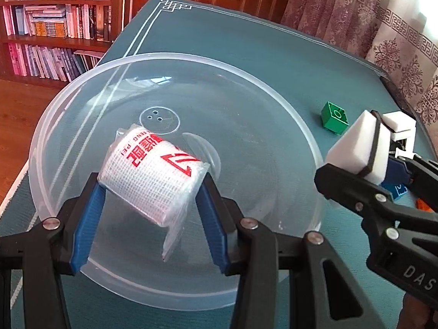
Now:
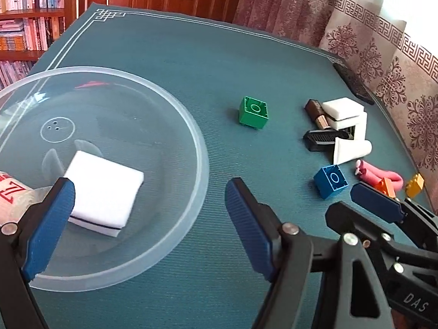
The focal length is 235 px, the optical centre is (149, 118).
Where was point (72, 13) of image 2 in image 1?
[119, 2]
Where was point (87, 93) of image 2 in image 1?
[186, 83]
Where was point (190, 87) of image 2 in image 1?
[276, 87]
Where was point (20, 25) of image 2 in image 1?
[62, 12]
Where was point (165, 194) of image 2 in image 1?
[279, 194]
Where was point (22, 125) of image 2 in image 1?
[112, 112]
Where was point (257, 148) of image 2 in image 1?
hidden
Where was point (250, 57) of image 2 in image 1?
[316, 64]
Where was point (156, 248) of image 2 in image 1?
hidden
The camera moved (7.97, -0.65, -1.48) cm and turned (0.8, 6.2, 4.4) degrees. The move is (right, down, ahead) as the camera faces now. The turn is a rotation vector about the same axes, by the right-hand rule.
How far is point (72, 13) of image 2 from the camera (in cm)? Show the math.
In image 1: (119, 2)
Lens distortion: too large to triangulate
Depth by eye ≈ 102.0 cm
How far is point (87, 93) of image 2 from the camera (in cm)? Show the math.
In image 1: (186, 83)
Lens distortion: small
Corrected for the turn = (186, 83) rotated by (-0.8, -6.2, -4.4) degrees = (158, 85)
Shift in x = 158 - 87 = 71 px
Pixels from centre = 158 - 149 = 9 px
Depth = (focal length × move right - pixels from centre × move ahead) / shift = (235 × 7.97 - 9 × (-1.48)) / 71 = (1872.95 - (-13.32)) / 71 = 1886.27 / 71 = 26.6 cm
